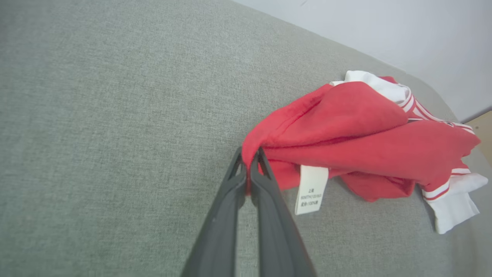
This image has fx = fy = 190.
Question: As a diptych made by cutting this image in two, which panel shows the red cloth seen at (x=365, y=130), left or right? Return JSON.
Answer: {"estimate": "right"}

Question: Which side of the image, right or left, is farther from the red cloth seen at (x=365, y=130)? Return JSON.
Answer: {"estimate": "left"}

